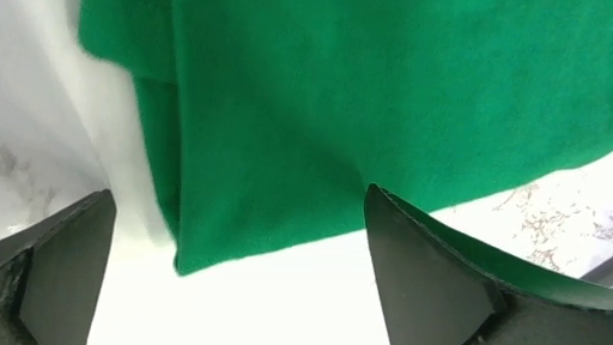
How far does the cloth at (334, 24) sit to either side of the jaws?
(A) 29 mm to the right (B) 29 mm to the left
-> A
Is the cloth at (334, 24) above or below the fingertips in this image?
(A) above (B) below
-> A
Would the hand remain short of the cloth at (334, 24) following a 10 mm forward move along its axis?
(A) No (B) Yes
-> B
